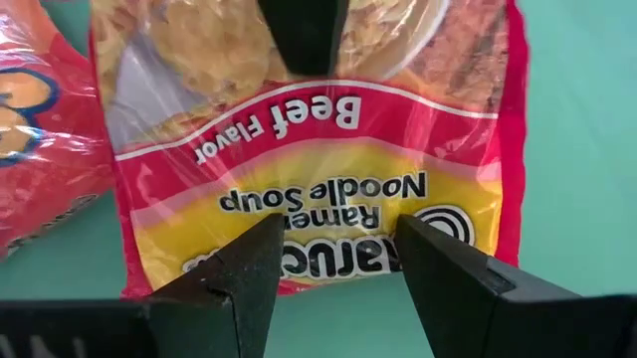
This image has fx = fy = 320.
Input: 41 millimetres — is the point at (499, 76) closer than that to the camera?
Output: Nope.
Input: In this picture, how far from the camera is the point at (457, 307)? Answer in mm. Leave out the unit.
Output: 72
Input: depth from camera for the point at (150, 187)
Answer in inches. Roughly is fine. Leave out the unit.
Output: 4
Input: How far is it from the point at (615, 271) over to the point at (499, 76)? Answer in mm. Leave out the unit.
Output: 100
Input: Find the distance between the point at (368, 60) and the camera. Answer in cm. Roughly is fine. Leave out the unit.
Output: 9
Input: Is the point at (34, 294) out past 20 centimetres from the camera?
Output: Nope.
